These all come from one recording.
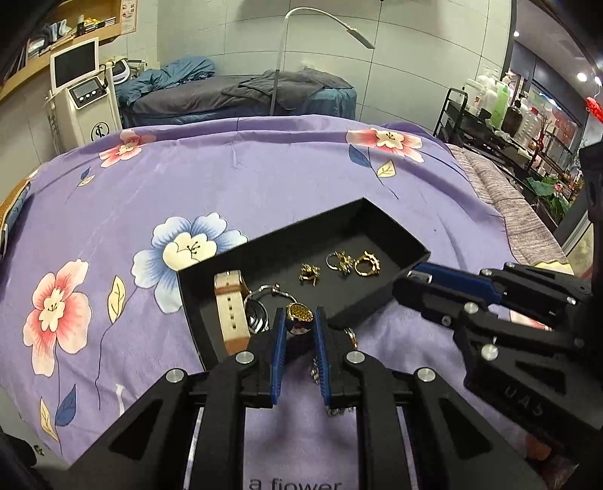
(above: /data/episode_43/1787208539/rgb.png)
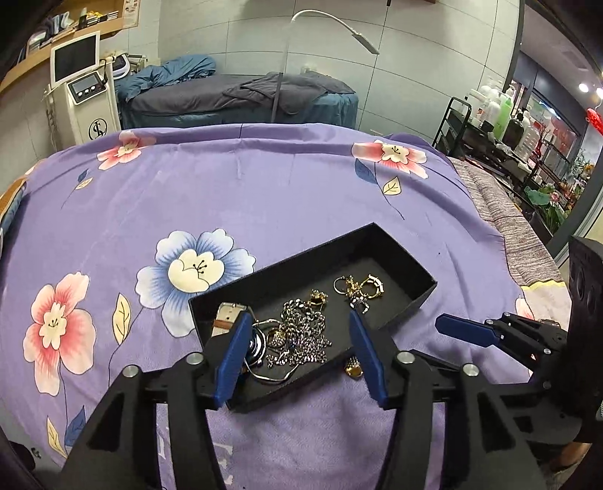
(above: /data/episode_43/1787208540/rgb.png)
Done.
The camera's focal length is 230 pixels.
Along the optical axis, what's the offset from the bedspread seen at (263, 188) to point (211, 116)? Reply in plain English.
Relative to the camera, point (211, 116) is deeper than the bedspread seen at (263, 188) by 19.6 in.
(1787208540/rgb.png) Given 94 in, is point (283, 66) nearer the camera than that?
Yes.
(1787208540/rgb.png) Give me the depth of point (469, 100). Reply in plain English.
From the lens, point (469, 100) is about 23.8 in away.
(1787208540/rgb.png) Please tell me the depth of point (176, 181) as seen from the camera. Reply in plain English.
Looking through the camera, point (176, 181) is about 13.2 in away.
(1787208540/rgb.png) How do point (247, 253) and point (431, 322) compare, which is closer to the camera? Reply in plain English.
Between point (247, 253) and point (431, 322), the one more in the foreground is point (431, 322).
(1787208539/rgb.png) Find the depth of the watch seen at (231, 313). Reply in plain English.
The range from the camera to the watch seen at (231, 313) is 5.1 in.
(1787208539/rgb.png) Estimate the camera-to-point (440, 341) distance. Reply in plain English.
Measured from the camera, point (440, 341) is 6.4 in away.
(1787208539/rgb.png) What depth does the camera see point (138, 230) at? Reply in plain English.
The camera is separated from point (138, 230) by 9.9 in.
